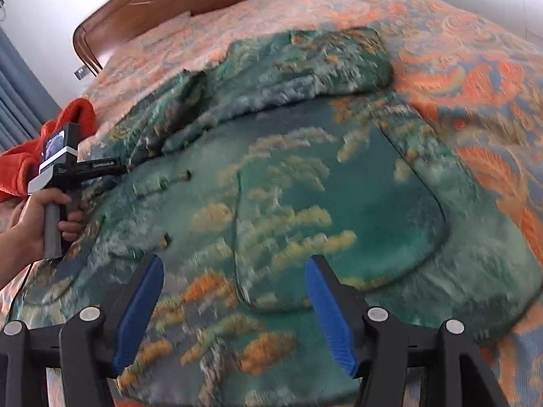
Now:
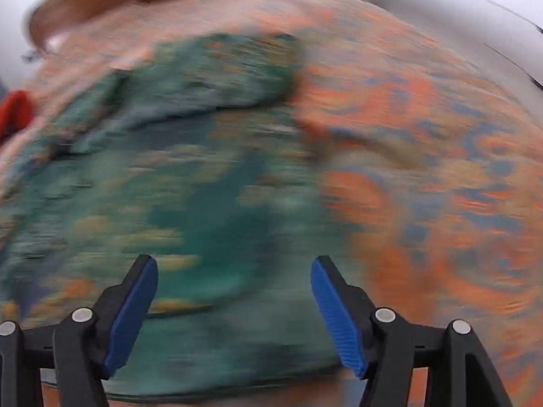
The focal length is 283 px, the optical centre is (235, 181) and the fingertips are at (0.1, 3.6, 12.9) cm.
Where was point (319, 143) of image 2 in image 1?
[434, 123]
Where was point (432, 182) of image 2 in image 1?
[538, 151]
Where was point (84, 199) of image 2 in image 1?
[187, 192]
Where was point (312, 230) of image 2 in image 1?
[470, 196]
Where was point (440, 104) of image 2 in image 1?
[526, 82]
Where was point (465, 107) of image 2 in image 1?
out of view
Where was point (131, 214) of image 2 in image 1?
[260, 199]
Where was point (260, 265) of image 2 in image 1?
[430, 232]
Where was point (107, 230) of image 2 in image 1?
[232, 219]
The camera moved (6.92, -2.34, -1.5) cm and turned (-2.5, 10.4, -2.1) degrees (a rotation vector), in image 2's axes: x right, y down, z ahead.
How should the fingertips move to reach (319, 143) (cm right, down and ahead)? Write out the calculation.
Same point in image 1: (434, 123)
Lens distortion: too large to triangulate
Depth by eye ≈ 26.7 cm
Right of the camera ≈ 8.3 cm
Down from the camera ≈ -3.7 cm
From the fingertips = (right, down, depth) - fingertips = (8.3, -3.7, 26.7) - (0.1, 3.6, 12.9) = (8.2, -7.3, 13.8) cm
Between the fingers? no
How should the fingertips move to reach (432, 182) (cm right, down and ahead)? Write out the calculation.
Same point in image 1: (538, 151)
Lens distortion: too large to triangulate
Depth by eye ≈ 18.6 cm
Right of the camera ≈ 15.8 cm
Down from the camera ≈ 0.1 cm
From the fingertips = (right, down, depth) - fingertips = (15.8, 0.1, 18.6) - (0.1, 3.6, 12.9) = (15.7, -3.5, 5.7) cm
Between the fingers? no
